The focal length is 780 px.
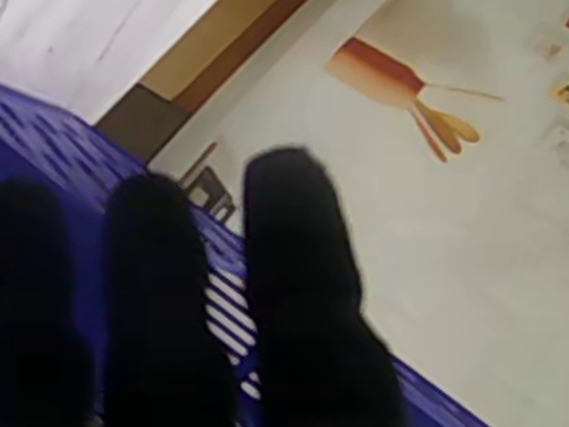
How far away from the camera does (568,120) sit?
0.75 meters

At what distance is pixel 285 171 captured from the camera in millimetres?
120

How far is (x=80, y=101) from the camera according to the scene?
509 mm

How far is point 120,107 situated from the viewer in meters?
0.65

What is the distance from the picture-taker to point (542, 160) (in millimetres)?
729

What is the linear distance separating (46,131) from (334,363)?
8.73 inches

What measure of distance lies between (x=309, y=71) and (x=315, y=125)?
0.05 meters

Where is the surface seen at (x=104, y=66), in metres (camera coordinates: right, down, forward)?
(-0.119, -0.098, 0.503)

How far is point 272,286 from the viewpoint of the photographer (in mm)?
113

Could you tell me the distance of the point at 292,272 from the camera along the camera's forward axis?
113 mm

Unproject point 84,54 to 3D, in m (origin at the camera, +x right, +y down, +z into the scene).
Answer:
(-0.119, -0.095, 0.449)

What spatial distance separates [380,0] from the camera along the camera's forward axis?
74.7 centimetres

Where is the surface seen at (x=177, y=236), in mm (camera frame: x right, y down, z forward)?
(-18, 4, 125)

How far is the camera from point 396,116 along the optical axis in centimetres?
71.3
